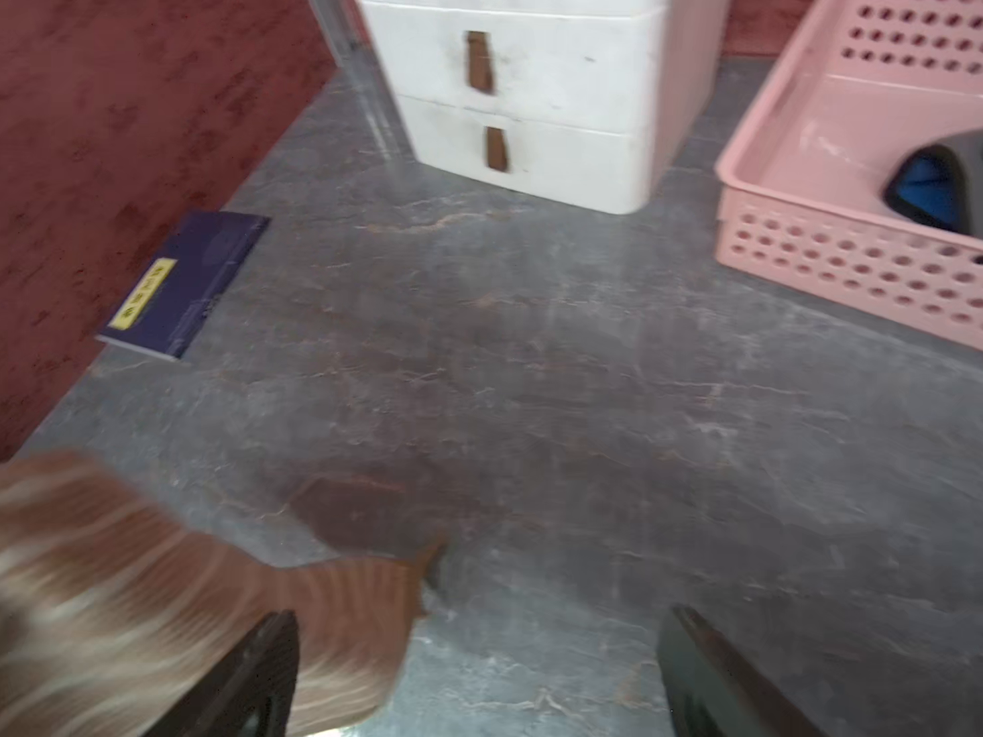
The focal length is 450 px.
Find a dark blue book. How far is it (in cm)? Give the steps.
Position in the image: (160, 314)
Opposite edges: (136, 350), (234, 212)
Apparent size = sqrt((234 - 136)**2 + (350 - 212)**2) = 169 px
Real size ~ 18.4 cm
Depth = focal length * real size / apparent size = 450 * 18.4 / 169 = 49.0 cm
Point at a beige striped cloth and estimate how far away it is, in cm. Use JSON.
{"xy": [39, 611], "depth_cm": 10.5}
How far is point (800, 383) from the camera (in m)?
0.311
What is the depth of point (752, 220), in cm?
31.6
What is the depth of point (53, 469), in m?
0.113
